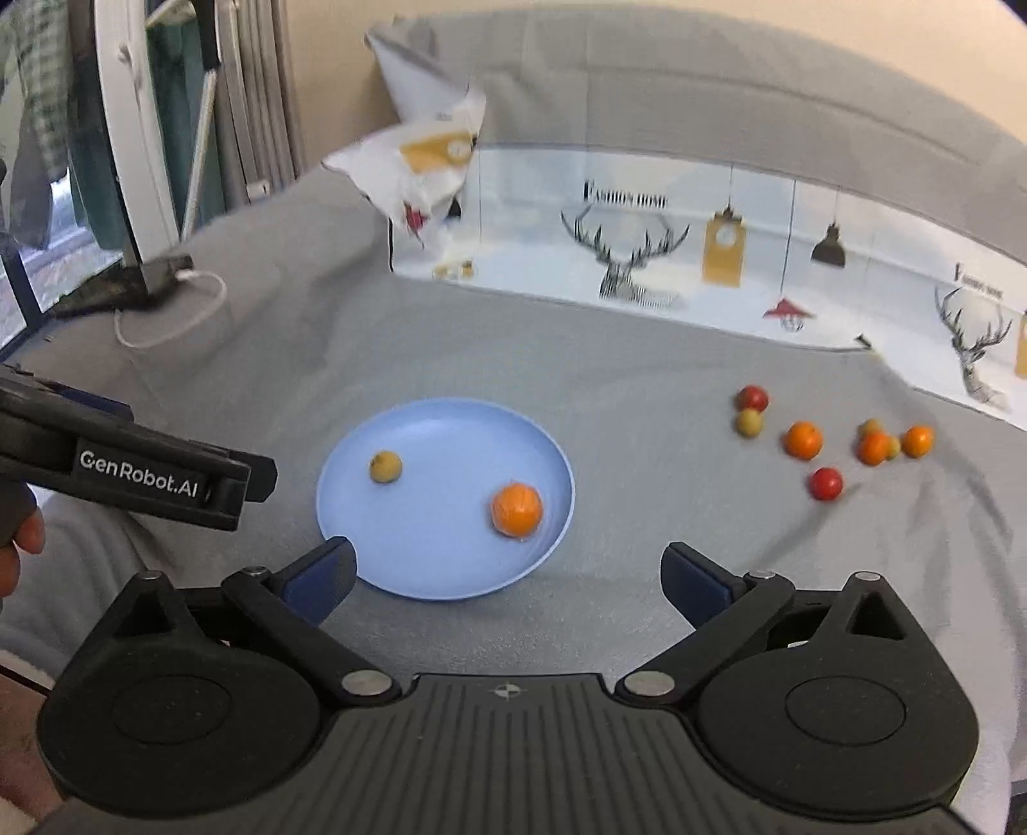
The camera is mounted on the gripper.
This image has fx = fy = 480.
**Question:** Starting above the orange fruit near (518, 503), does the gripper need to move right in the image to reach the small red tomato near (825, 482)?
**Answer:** yes

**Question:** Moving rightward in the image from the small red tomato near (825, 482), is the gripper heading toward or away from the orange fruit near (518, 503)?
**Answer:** away from

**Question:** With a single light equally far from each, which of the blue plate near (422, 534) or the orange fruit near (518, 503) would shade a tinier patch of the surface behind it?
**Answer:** the orange fruit

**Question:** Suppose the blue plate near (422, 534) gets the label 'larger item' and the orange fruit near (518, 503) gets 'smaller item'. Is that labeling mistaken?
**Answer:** no

